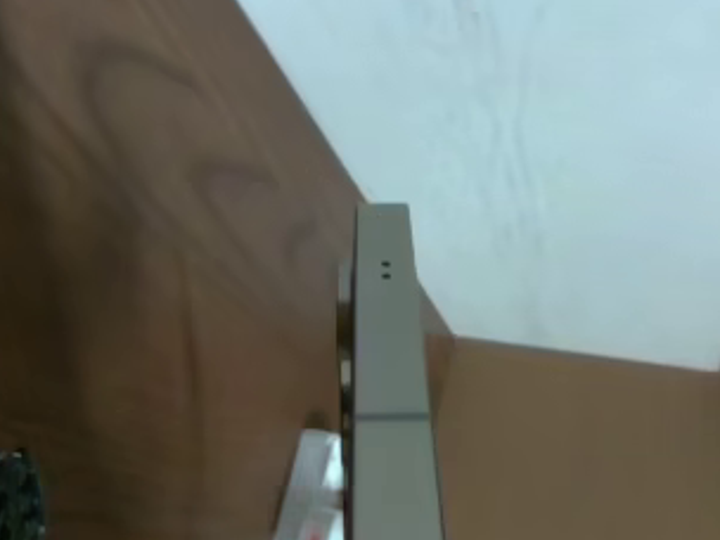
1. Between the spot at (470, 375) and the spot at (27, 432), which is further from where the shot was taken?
the spot at (470, 375)
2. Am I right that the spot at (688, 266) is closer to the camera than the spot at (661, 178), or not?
no
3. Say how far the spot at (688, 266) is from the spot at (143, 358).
0.488 m
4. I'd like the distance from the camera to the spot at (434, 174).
0.638 m
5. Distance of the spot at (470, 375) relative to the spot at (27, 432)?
0.782 m
